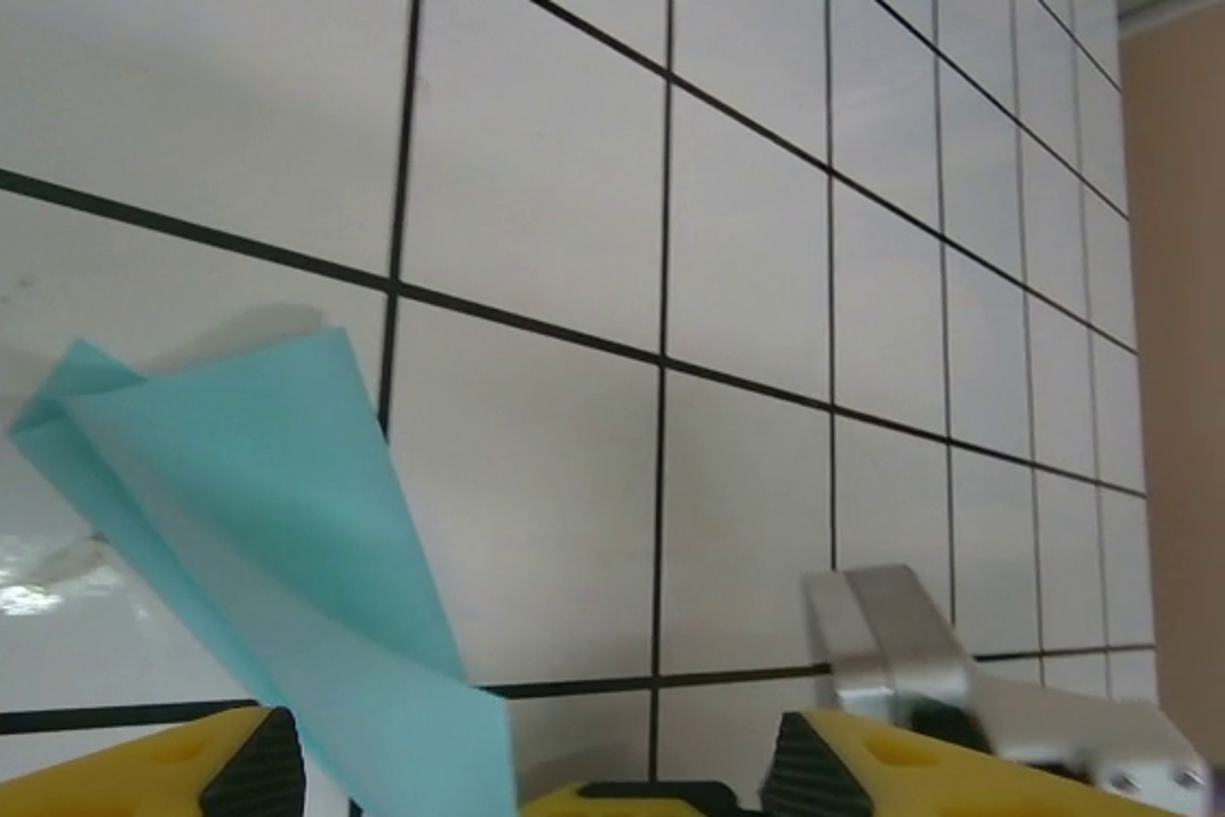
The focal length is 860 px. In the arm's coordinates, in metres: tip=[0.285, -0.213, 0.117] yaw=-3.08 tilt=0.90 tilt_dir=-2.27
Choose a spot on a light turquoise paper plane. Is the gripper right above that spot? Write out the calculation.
Light turquoise paper plane: at (237, 474)
Going straight down, the gripper lands at: (187, 661)
Offset right in the picture ≈ 0.008 m
Offset up in the picture ≈ 0.039 m
Picture right, in the arm's axes = (cos(yaw), sin(yaw)) = (cos(-3.08), sin(-3.08)) = (-0.998, -0.062)
Picture up, in the arm's axes = (-sin(yaw), cos(yaw)) = (0.062, -0.998)
Move = offset right · picture right + offset up · picture up = 0.008 · (-0.998, -0.062) + 0.039 · (0.062, -0.998) = (-0.006, -0.039) m
Target = tip + move = (0.285, -0.213) + (-0.006, -0.039) = (0.279, -0.252) m
Distance to move = √((-0.006)² + (-0.039)²) = 0.039 m
Lined up (within 0.02 m)? 0.039 ≥ 0.02, so no
